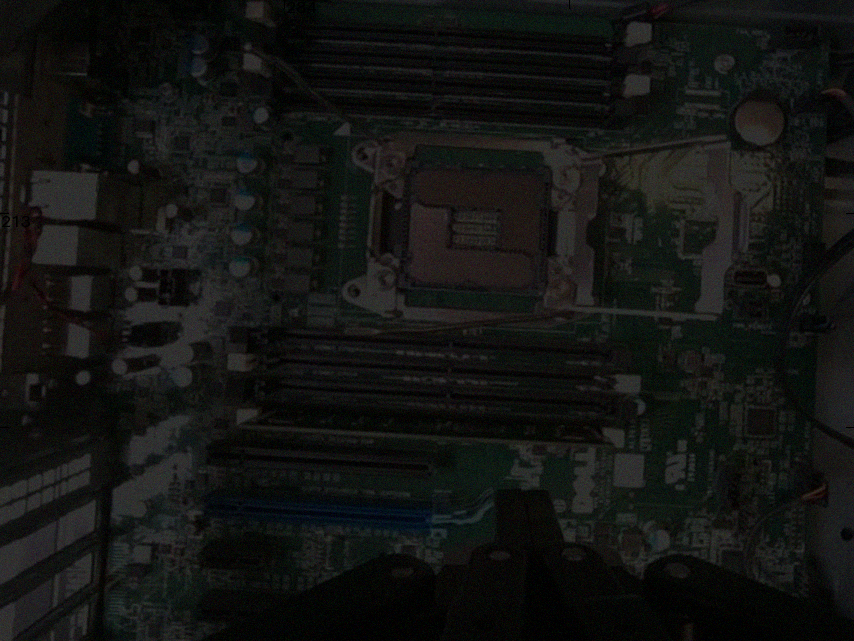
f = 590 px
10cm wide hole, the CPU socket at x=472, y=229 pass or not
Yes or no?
yes
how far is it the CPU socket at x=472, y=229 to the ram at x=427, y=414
7.6cm
